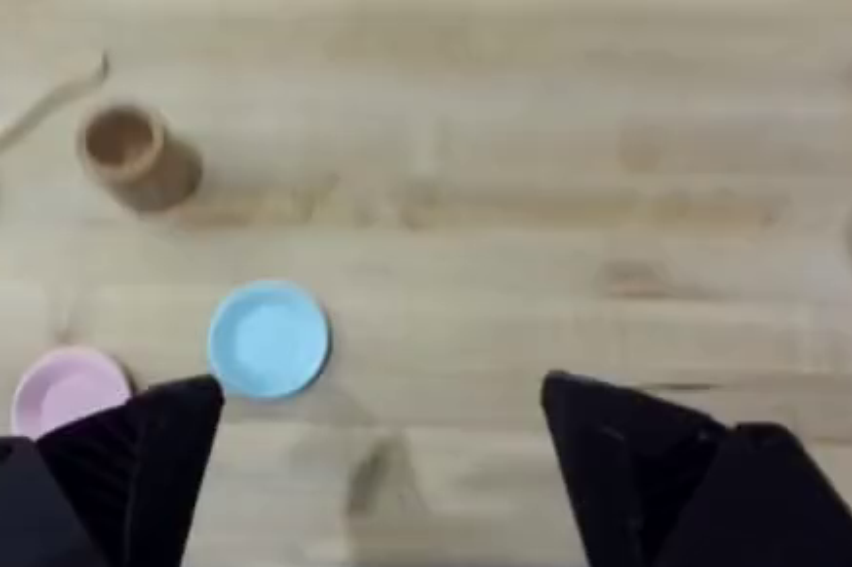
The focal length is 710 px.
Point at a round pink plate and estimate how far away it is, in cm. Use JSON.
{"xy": [71, 390], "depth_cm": 46.8}
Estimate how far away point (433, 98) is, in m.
0.508
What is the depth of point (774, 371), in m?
0.449
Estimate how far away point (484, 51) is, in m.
0.514
